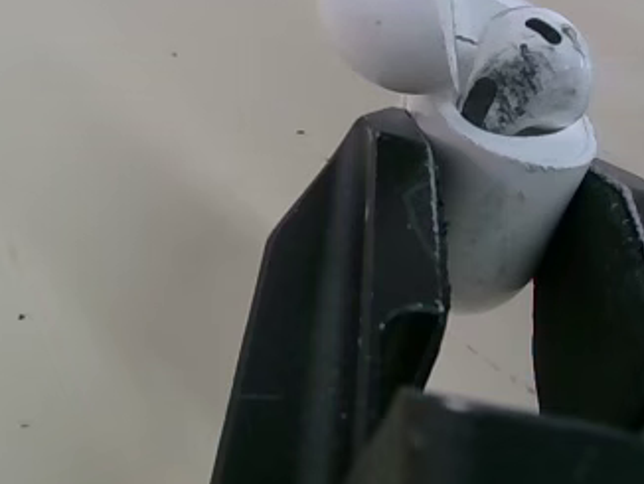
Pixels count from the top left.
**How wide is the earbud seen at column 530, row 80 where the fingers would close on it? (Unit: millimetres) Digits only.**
12

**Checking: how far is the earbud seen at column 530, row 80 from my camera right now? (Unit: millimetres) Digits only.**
76

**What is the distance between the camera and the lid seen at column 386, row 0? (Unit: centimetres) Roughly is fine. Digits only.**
7

